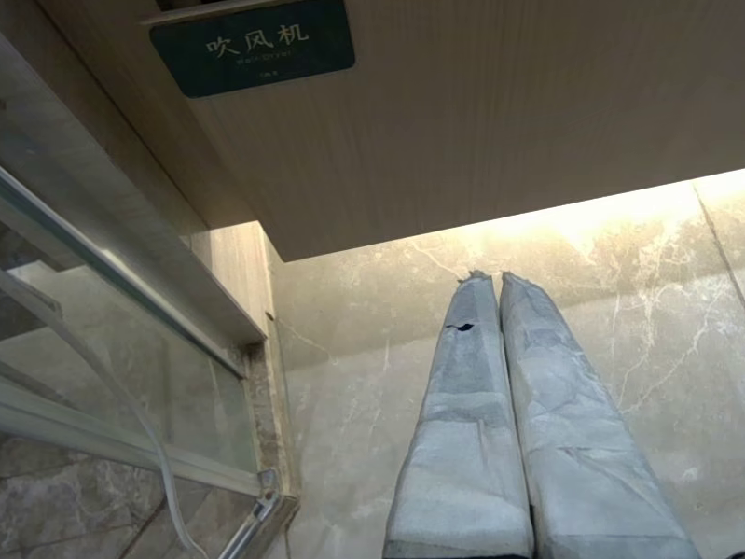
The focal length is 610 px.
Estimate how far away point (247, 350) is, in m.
0.657
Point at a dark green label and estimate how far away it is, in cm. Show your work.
Pixel: (254, 44)
Edge pixels: (164, 63), (350, 29)
Size in the image = sqrt((350 - 164)^2 + (63 - 29)^2) = 189 px
Physical size ≈ 11.4 cm
Distance from the camera = focal length * physical size / size in the image = 610 * 11.4 / 189 = 36.8 cm
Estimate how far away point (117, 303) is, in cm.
40.8
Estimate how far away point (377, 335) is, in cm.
72.1
